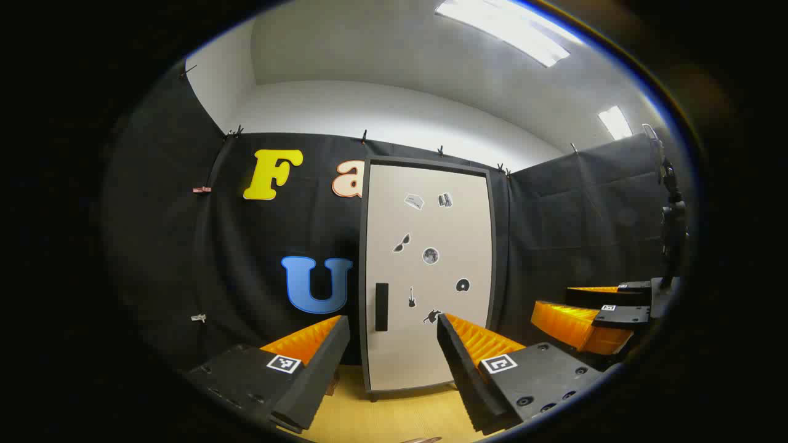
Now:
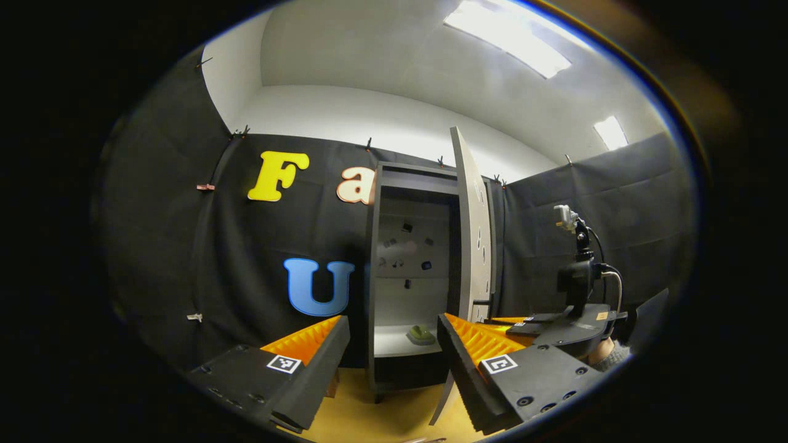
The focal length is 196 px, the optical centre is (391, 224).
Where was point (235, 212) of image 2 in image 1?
[232, 212]
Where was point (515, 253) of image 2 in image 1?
[520, 245]
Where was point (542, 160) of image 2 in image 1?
[547, 148]
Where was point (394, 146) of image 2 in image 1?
[390, 138]
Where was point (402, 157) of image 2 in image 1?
[399, 149]
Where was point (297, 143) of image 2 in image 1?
[291, 139]
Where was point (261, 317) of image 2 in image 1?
[262, 317]
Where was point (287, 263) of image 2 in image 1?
[284, 261]
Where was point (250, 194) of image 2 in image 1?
[245, 194]
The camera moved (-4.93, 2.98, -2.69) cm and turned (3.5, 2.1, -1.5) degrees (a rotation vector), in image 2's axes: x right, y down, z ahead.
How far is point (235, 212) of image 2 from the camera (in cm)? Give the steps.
In image 1: (232, 212)
Lens distortion: too large to triangulate
Depth by eye ≈ 76.6 cm
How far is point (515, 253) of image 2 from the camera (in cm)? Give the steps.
In image 1: (520, 245)
Lens distortion: too large to triangulate
Depth by eye ≈ 126.8 cm
